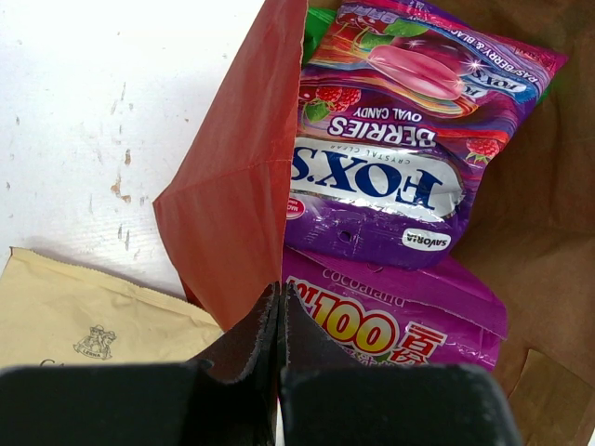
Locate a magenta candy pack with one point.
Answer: (x=400, y=317)
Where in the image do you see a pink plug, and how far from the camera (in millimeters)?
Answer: I don't see the pink plug anywhere in the frame.
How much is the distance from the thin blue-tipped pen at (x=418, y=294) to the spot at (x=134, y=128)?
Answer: This image doesn't seem to have a thin blue-tipped pen in it.
